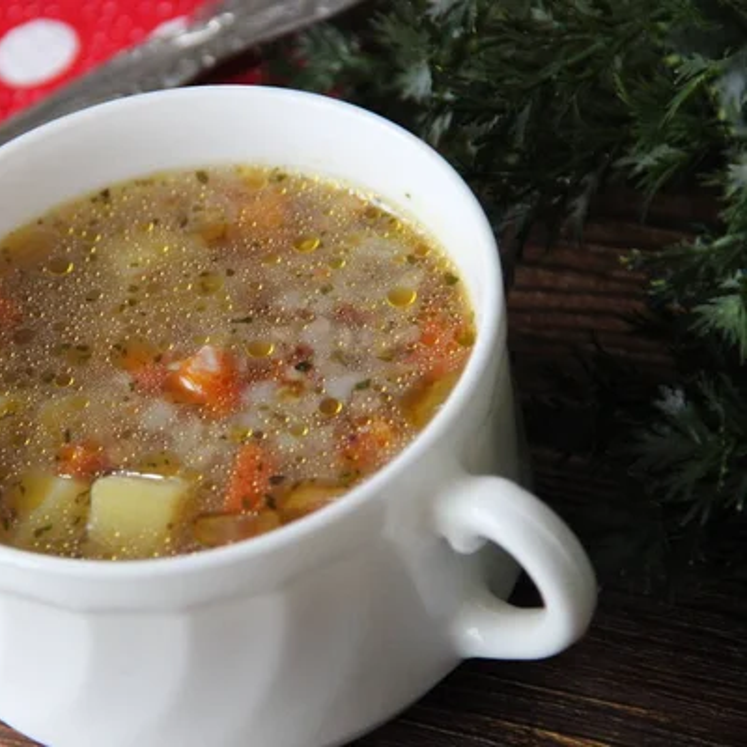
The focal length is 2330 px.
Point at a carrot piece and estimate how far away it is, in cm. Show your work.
Location: (208, 380)
Endpoints: (170, 370), (239, 389)
Size in the image = √((239 - 170)² + (389 - 370)²) = 72 px
Physical size ≈ 1.3 cm
Depth = focal length · physical size / size in the image = 2330 · 1.3 / 72 = 42.1 cm
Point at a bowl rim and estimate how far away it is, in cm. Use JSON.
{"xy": [256, 544], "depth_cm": 38.0}
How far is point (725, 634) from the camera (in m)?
0.442
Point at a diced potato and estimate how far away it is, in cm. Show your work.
Location: (135, 516)
Endpoints: (86, 533), (189, 495)
Size in the image = √((189 - 86)² + (533 - 495)²) = 110 px
Physical size ≈ 1.9 cm
Depth = focal length · physical size / size in the image = 2330 · 1.9 / 110 = 40.2 cm
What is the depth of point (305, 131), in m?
0.470
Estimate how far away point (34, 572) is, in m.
0.386
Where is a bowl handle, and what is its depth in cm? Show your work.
Location: (535, 555)
Endpoints: (479, 477), (549, 654)
Size in the image = √((549 - 479)² + (654 - 477)²) = 190 px
Physical size ≈ 3.2 cm
Depth = focal length · physical size / size in the image = 2330 · 3.2 / 190 = 39.2 cm
